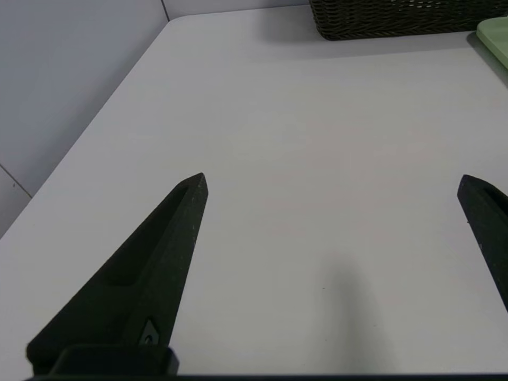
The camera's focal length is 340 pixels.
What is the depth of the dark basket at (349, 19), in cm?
42.3
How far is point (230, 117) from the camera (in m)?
0.336
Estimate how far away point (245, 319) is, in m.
0.188
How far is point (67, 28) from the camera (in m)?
0.349
